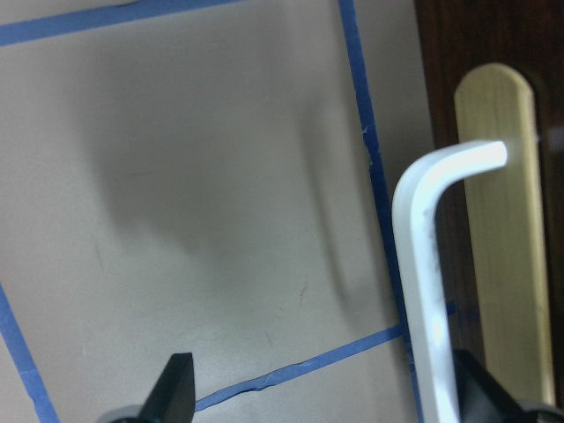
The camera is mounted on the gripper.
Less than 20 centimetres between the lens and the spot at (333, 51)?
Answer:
no
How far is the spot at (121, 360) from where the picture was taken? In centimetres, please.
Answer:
25.3 centimetres
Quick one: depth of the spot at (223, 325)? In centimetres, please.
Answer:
26.6 centimetres
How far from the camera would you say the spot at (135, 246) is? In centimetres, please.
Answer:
24.4 centimetres
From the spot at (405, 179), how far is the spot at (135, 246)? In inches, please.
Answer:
6.5 inches
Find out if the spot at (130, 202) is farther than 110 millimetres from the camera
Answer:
yes
